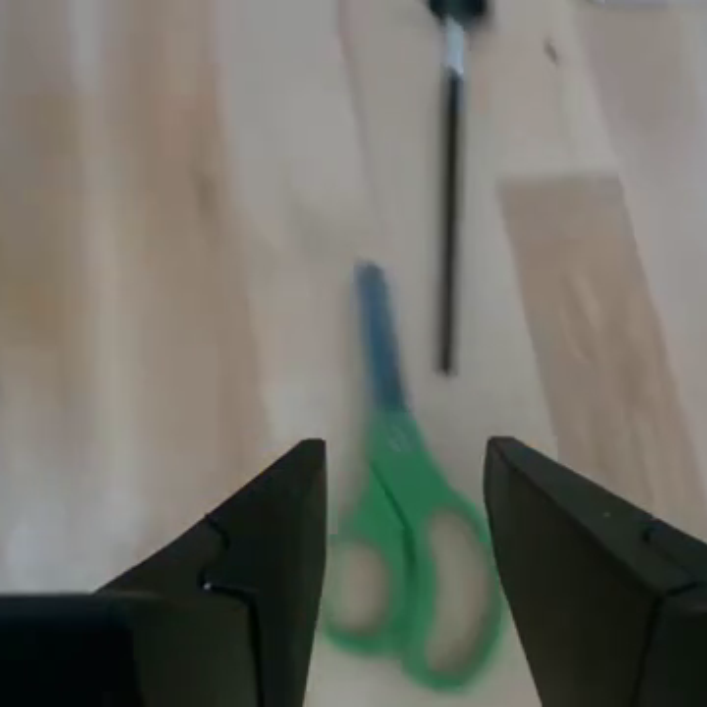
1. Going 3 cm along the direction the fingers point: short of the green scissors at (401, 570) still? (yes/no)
yes
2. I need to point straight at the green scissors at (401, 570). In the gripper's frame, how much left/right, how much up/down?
0.2 cm to the right and 6.4 cm down
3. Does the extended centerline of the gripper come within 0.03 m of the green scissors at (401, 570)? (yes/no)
no
